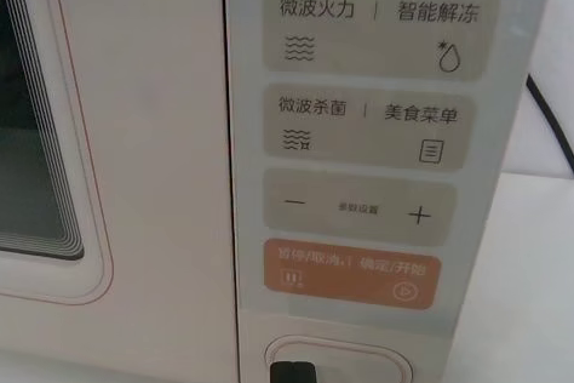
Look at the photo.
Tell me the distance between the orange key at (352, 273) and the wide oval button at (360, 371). about 49 millimeters
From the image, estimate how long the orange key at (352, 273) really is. about 59 millimeters
